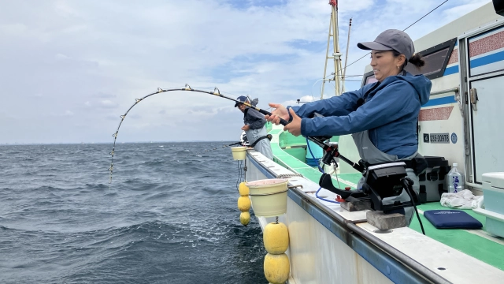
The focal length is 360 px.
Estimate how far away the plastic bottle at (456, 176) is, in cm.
438.3
